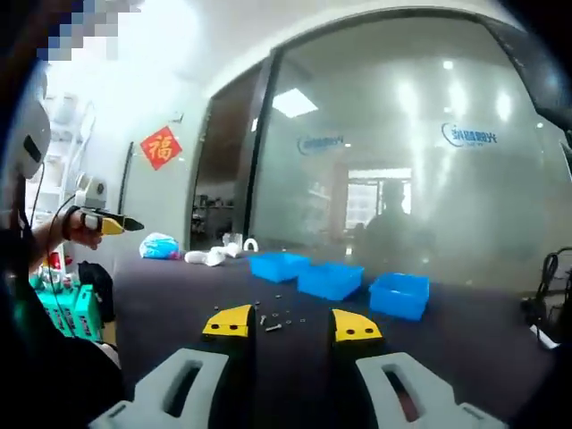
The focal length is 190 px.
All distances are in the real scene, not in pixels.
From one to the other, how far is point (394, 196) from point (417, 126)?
0.941ft

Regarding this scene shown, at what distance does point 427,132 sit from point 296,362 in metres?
0.74

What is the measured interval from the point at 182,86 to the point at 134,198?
1246 mm

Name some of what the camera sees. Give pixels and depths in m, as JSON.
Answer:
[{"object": "bins", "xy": [330, 279], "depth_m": 0.376}, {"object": "loose hardware", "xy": [274, 327], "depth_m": 0.246}]

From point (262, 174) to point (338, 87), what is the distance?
61.9cm

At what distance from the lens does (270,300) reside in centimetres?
34.5

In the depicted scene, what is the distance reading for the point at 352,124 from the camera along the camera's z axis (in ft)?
2.26

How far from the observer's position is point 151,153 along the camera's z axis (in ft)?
4.16

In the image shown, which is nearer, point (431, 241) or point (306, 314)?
point (306, 314)

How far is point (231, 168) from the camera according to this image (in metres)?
1.33

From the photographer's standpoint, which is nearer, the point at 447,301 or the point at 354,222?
the point at 447,301

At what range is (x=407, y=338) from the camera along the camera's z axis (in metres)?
0.20

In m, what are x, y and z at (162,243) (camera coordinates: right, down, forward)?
(-0.433, 0.075, 0.498)

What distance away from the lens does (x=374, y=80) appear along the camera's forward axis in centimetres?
61.4

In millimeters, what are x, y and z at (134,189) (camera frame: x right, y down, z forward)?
(-1417, -274, 1192)

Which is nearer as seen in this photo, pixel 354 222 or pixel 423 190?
pixel 423 190

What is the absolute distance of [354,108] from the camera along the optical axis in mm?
683

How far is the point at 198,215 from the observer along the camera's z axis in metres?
1.65
